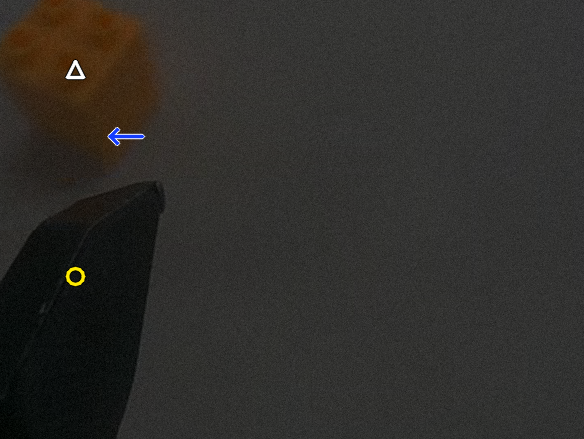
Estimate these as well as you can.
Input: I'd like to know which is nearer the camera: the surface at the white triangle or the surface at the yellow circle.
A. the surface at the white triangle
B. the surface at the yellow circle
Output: B.
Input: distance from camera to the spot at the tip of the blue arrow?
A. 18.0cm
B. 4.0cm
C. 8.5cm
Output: A.
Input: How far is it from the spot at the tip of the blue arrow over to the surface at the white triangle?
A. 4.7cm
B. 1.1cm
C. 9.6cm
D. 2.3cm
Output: D.
